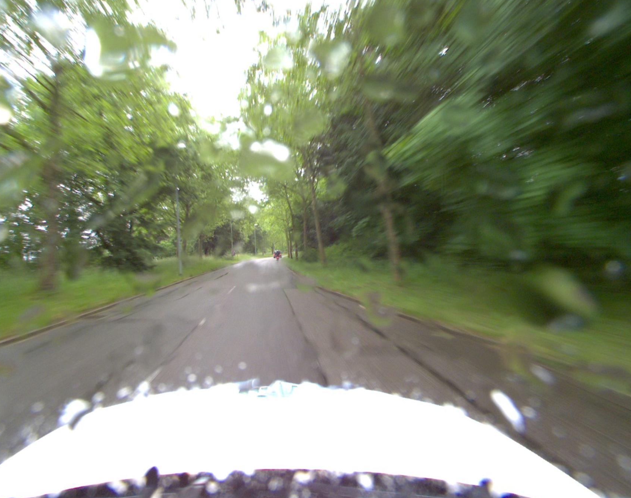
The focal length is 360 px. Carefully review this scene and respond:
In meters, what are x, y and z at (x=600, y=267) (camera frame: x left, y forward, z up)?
(-5.98, 8.72, -0.39)

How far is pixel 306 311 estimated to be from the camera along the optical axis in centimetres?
937

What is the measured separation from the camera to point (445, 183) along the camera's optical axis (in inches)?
409

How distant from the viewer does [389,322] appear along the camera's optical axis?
7.92m

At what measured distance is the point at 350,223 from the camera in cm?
1942

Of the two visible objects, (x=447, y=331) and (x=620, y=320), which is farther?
(x=447, y=331)

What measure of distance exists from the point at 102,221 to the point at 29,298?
34.4 ft

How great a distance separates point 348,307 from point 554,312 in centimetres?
459

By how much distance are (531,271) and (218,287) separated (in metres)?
11.9

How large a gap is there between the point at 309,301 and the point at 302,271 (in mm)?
12441

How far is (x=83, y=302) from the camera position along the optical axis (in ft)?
33.3

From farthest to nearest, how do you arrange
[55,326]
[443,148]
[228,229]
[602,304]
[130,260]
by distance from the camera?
[228,229]
[130,260]
[55,326]
[602,304]
[443,148]

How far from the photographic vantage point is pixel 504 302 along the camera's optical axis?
772 cm

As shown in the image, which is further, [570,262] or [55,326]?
[570,262]

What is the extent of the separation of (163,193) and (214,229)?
3569cm

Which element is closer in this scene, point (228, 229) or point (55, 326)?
point (55, 326)

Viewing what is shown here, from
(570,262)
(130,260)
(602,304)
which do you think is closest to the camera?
(602,304)

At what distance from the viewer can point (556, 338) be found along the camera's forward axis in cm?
533

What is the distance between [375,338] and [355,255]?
15.4 metres

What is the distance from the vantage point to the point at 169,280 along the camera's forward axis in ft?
64.1

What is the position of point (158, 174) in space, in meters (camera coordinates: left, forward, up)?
(9.93, 21.35, 4.59)

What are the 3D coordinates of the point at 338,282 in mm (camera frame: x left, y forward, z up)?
(-742, 13713, -1231)

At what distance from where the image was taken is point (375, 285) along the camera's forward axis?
11.7m
